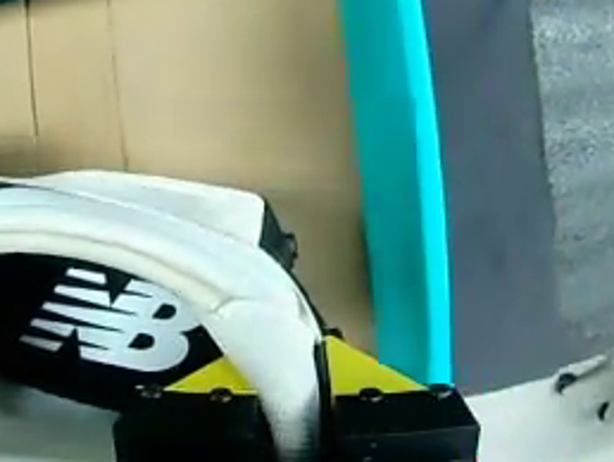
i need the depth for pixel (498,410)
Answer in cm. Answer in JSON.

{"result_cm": 126.7}

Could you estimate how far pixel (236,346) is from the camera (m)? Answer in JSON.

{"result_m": 0.099}

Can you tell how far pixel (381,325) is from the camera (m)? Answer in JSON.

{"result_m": 0.301}

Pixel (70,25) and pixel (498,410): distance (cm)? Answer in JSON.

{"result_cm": 135.9}

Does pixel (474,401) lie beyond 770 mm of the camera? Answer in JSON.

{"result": true}

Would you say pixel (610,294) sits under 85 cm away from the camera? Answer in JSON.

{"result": true}

